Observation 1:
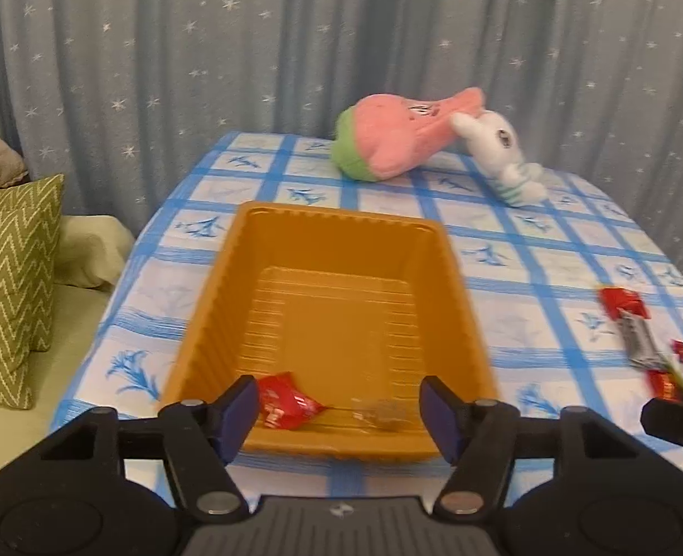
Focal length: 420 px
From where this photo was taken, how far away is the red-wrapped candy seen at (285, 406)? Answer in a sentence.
From the viewpoint of this photo, the red-wrapped candy seen at (285, 406) is 26.7 cm away.
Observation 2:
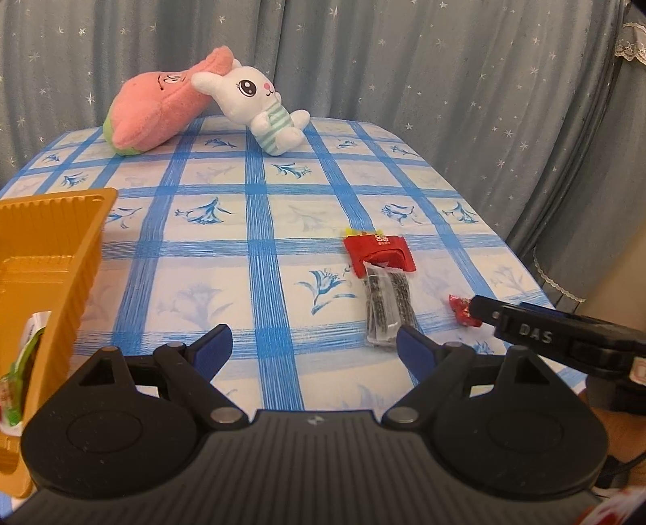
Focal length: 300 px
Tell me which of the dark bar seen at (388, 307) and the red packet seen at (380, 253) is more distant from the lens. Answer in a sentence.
Comparing how far the dark bar seen at (388, 307) and the red packet seen at (380, 253) are from the camera, the farther is the red packet.
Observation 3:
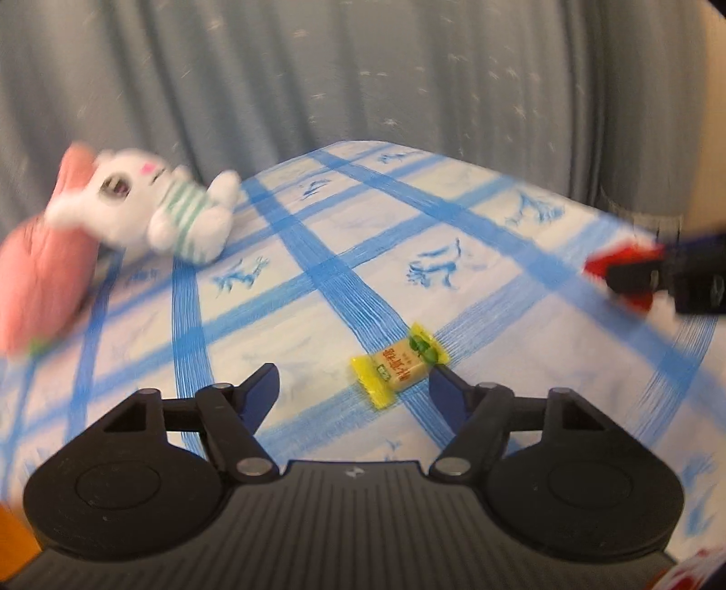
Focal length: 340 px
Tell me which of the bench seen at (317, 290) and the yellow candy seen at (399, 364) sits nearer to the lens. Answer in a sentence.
Looking at the bench seen at (317, 290) and the yellow candy seen at (399, 364), what sits nearer the lens is the yellow candy.
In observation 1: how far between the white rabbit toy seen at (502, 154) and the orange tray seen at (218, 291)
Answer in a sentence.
The orange tray seen at (218, 291) lies at a distance from the white rabbit toy seen at (502, 154) of about 45.3 cm.
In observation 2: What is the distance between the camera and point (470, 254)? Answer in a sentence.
Point (470, 254) appears at a camera distance of 34.3 cm.
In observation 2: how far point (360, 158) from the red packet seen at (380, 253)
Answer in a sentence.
Point (360, 158) and the red packet seen at (380, 253) sit about 26.5 cm from each other.
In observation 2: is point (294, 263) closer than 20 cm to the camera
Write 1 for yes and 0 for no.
0
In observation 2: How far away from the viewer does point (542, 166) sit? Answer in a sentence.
Looking through the camera, point (542, 166) is about 82.1 cm away.
